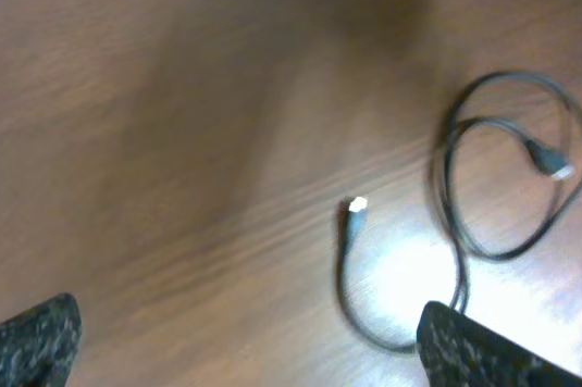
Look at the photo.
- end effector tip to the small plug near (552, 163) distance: 17.1 in
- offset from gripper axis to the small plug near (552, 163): right 12.6 in, down 2.6 in
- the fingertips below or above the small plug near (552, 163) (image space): below
